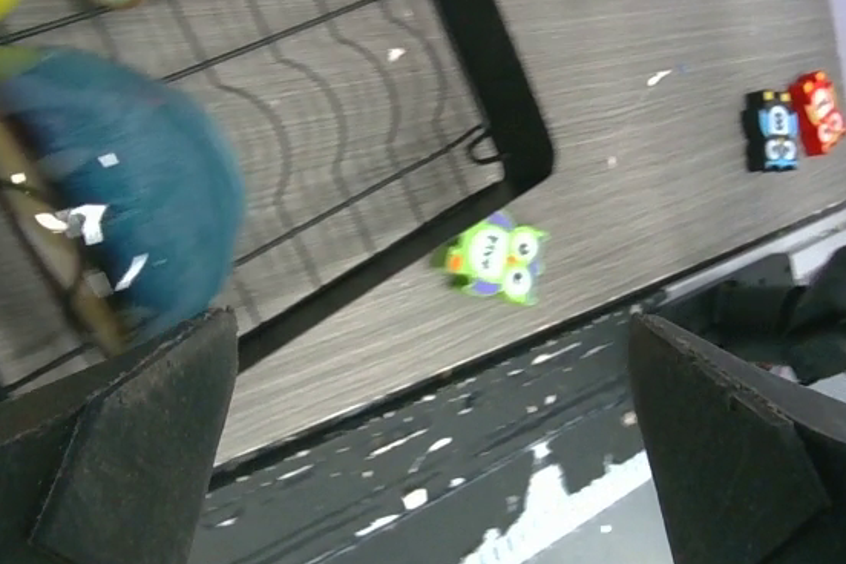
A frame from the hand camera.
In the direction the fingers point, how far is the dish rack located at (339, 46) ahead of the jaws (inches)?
9.6 inches
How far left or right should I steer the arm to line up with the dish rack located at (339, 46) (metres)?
0.054 metres left
